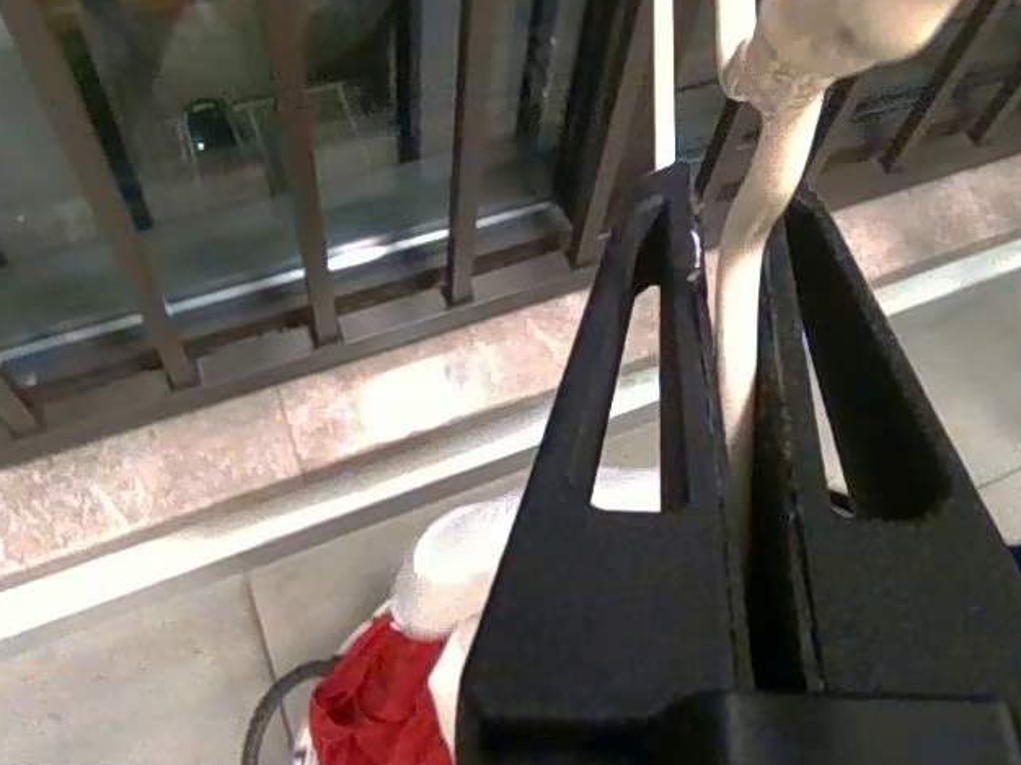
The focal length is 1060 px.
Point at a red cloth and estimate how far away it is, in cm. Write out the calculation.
Position in the image: (379, 739)
Edges: (311, 707), (430, 697)
Size in pixels = √((430 - 311)² + (707 - 697)²) = 119 px
True size ≈ 9.4 cm
Depth = focal length · true size / size in pixels = 1060 · 9.4 / 119 = 83.7 cm
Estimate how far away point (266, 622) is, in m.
1.142
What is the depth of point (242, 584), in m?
1.155
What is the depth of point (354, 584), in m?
1.185
